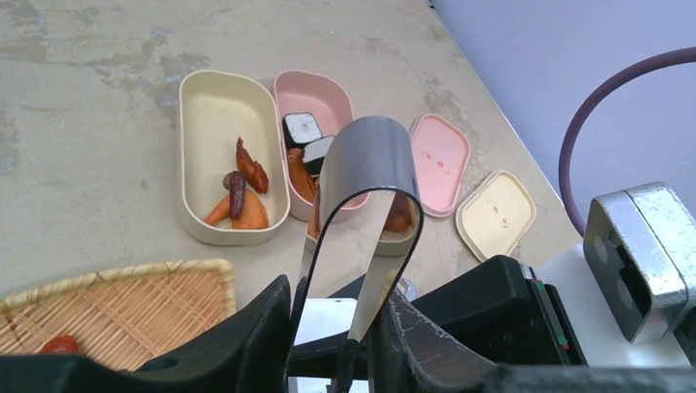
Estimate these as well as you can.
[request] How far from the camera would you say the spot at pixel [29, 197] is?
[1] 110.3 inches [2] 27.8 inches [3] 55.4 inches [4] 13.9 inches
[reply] [4] 13.9 inches
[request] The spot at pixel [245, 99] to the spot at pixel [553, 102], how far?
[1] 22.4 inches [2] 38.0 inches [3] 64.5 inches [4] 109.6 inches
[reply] [1] 22.4 inches
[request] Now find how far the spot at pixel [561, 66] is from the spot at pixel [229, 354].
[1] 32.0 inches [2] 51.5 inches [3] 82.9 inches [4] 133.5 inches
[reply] [1] 32.0 inches
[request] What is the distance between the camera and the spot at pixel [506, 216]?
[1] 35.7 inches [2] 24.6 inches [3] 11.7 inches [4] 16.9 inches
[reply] [2] 24.6 inches
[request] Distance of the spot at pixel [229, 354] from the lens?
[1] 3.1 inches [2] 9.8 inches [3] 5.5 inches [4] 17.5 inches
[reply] [1] 3.1 inches
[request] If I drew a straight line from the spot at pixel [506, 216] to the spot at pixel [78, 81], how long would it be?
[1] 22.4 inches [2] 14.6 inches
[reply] [1] 22.4 inches
